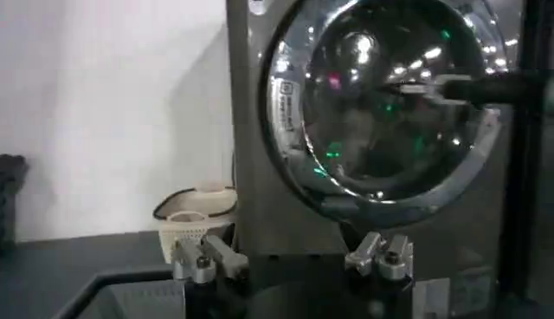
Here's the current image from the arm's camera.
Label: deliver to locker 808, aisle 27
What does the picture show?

A robot's view of a dark gray front-loading laundry machine with a round glass door, next to a light basket by a white wall.

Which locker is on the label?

Locker 808

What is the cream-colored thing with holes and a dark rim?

A plastic basket

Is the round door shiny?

Yes, it's shiny

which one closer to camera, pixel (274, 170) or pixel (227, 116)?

pixel (274, 170)

